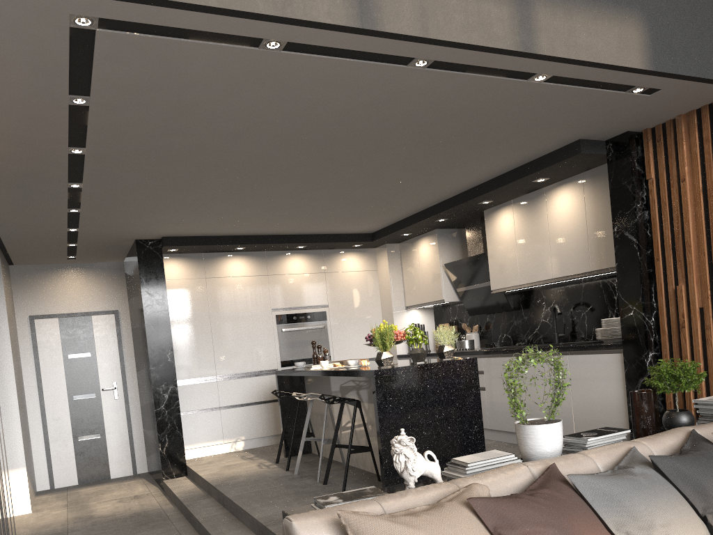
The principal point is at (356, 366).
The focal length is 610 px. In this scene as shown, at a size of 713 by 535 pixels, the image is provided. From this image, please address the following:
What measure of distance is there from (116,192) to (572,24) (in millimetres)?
3258

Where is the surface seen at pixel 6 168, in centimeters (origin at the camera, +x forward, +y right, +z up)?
(378, -217, 123)

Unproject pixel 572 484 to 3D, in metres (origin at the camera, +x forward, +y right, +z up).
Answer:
(2.37, 0.84, -0.46)

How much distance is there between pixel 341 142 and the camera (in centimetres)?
392

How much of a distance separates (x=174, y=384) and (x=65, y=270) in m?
2.21

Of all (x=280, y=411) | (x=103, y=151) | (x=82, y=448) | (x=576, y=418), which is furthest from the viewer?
(x=82, y=448)

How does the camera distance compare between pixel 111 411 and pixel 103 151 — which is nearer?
pixel 103 151

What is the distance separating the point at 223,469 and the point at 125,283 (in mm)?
3011

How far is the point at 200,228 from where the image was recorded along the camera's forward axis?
6.10 m

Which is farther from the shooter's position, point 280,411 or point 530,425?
point 280,411

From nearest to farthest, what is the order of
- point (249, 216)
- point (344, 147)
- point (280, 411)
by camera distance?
point (344, 147) < point (249, 216) < point (280, 411)

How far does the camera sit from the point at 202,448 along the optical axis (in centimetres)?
693

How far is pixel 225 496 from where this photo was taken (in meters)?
4.92

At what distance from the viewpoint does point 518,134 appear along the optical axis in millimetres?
4128

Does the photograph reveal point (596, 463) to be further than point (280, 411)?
No

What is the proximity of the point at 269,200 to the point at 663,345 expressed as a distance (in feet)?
10.9

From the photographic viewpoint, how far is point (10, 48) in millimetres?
2399

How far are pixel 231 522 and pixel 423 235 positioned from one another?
13.6ft

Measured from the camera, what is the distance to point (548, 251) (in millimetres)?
5383

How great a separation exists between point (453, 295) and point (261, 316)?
7.42ft

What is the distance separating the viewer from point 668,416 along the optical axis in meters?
3.24

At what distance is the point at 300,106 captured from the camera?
3.26 m

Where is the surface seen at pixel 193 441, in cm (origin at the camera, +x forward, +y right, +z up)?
(686, -183, -84)
